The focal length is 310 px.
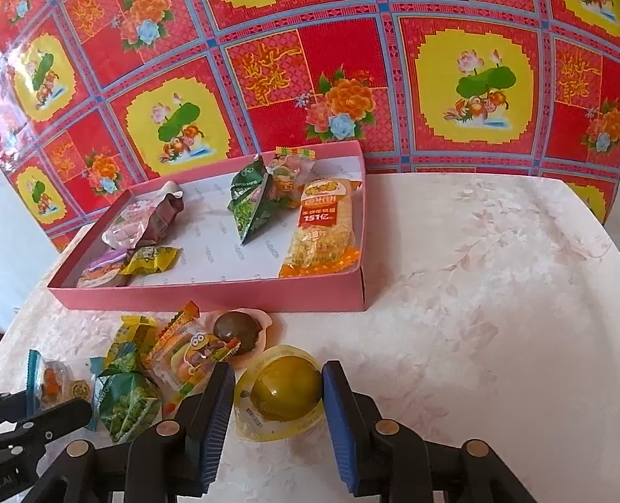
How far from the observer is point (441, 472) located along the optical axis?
5.8cm

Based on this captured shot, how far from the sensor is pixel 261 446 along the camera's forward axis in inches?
4.58

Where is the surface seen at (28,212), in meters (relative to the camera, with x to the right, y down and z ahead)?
(-0.483, -0.090, 0.365)

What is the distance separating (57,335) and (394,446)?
11.24 inches

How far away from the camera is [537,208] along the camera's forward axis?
0.653 ft

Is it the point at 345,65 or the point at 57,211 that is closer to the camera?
the point at 345,65

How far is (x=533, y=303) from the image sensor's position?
14.1cm

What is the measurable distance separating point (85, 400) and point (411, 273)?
0.688 ft

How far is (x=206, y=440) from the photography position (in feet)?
0.22

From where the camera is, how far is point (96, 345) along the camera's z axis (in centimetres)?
18.3

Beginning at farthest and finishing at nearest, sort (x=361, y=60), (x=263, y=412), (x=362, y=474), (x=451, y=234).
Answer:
(x=361, y=60)
(x=451, y=234)
(x=263, y=412)
(x=362, y=474)

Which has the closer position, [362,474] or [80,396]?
[362,474]

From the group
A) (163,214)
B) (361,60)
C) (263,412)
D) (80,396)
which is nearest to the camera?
(263,412)

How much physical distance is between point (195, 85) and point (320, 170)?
0.14 meters

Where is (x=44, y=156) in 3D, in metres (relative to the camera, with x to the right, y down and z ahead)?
(-0.357, -0.148, 0.289)

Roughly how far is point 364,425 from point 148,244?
0.802 ft

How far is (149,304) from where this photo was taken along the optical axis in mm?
189

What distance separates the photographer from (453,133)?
246 mm

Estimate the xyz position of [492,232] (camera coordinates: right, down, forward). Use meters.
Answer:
(0.130, -0.017, 0.190)

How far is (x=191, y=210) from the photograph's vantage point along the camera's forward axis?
294mm

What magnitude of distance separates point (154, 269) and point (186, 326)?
3.85 inches

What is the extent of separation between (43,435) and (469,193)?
335 millimetres

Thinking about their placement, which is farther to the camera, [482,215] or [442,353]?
[482,215]
